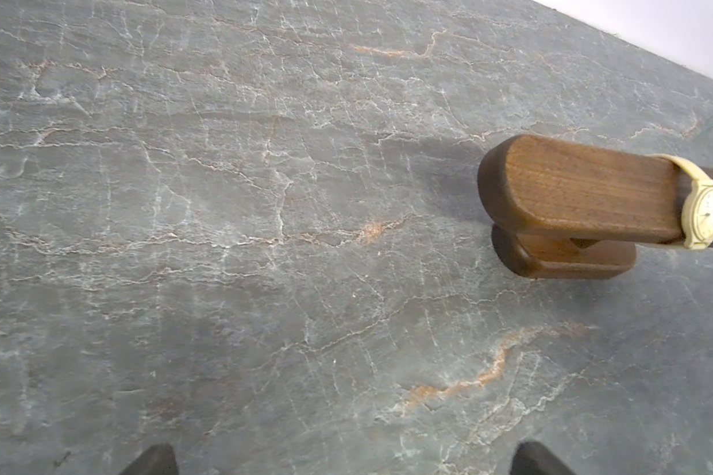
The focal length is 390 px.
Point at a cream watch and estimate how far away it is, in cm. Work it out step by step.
Location: (703, 207)
Endpoints: (687, 160), (710, 244)
Apparent span = √((710 − 687)² + (244 − 160)²) = 87 px
Real span ≈ 5.1 cm
Distance = focal length × real span ÷ apparent span = 390 × 5.1 ÷ 87 = 22.9 cm
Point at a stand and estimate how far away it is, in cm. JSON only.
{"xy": [581, 188], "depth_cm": 21.3}
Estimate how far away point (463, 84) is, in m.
0.363
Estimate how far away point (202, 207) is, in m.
0.226
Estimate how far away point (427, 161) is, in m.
0.304
